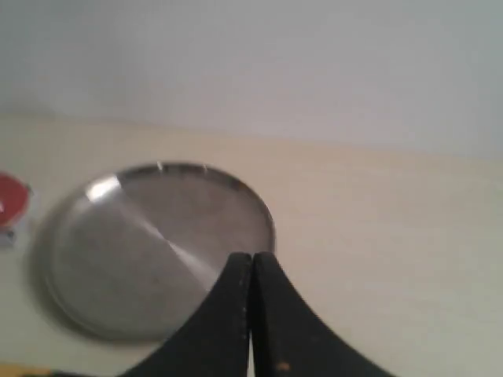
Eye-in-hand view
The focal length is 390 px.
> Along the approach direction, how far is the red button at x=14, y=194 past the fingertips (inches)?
12.1 in forward.
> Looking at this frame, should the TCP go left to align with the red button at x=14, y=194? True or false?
true
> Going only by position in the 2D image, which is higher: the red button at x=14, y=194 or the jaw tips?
The red button at x=14, y=194.
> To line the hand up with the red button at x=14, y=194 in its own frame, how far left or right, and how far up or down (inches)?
10.3 in left and 4.1 in down.
